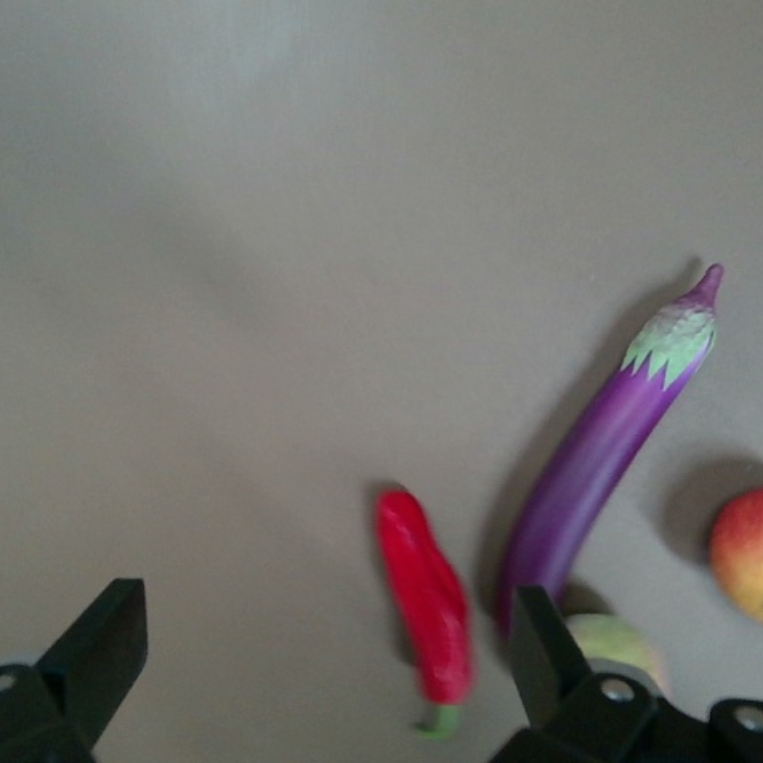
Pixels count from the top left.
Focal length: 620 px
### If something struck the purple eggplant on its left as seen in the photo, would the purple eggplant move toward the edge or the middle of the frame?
The edge.

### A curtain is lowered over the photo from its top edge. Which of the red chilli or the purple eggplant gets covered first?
The purple eggplant.

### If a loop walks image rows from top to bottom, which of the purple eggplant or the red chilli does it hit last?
The red chilli.

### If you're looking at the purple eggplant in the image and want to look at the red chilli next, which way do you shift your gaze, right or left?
Left.

